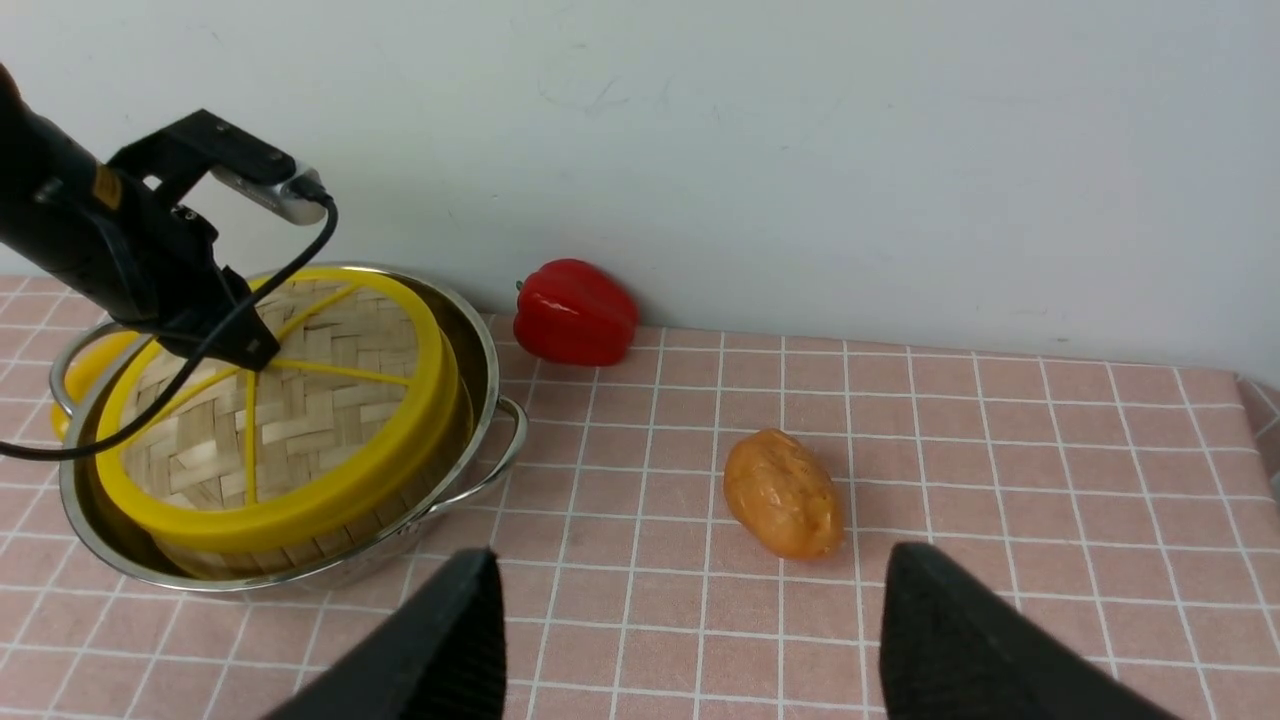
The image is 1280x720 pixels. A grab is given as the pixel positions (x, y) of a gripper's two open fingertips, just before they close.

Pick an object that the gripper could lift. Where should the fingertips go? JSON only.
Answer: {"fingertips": [[724, 522], [836, 481]]}

